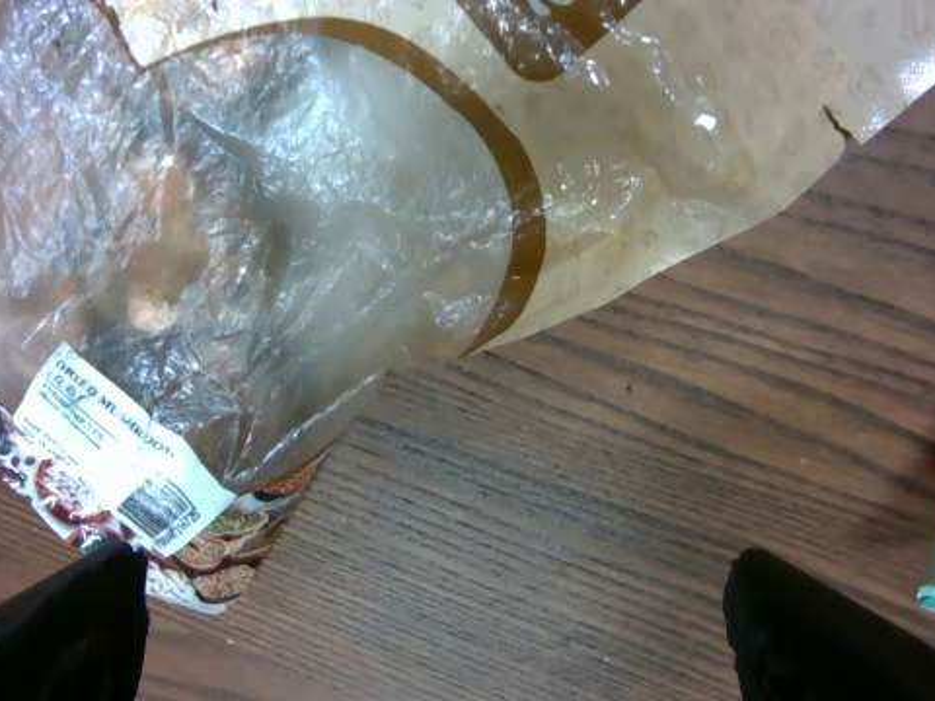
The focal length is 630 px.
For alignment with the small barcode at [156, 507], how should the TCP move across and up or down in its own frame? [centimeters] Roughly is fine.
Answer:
It's 7cm to the left and 2cm down in the gripper's frame.
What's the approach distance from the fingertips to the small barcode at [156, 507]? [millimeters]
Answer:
About 42mm, forward only.
